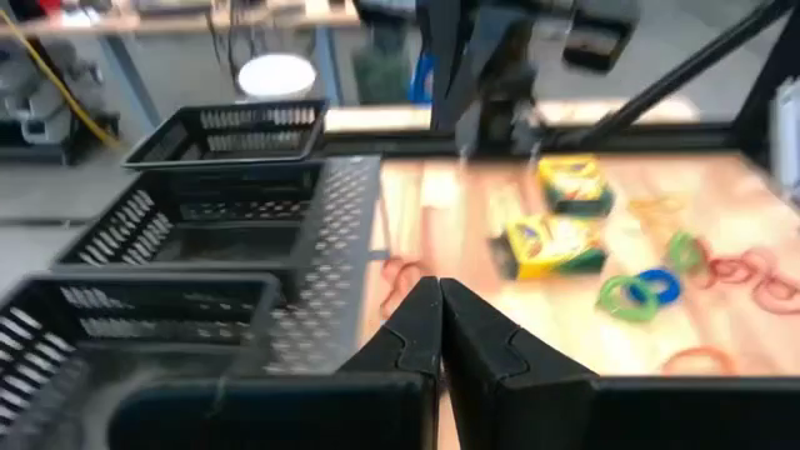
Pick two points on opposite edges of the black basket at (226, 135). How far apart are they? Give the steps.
Physical span: about 15.8 cm
Edges: (144, 140), (322, 129)
Span in the image = sqrt((322 - 144)^2 + (140 - 129)^2) = 178 px
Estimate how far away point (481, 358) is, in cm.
6.5
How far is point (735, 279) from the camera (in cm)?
43.0
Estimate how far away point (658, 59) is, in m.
2.65
